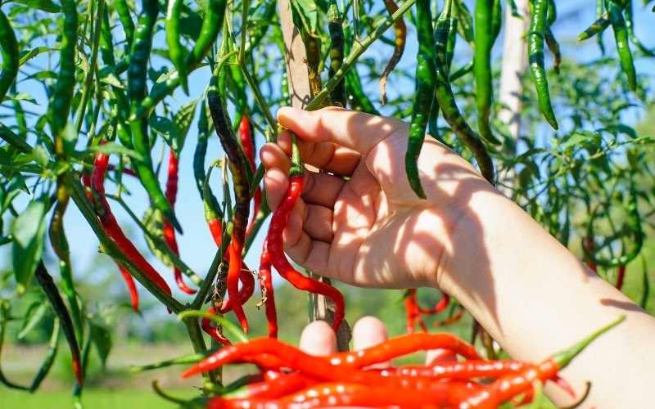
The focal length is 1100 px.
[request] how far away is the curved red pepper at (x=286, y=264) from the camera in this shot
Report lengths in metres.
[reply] about 0.688 metres
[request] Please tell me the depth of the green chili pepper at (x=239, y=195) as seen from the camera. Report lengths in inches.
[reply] about 25.9 inches
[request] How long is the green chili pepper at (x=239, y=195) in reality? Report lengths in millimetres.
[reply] about 144 millimetres
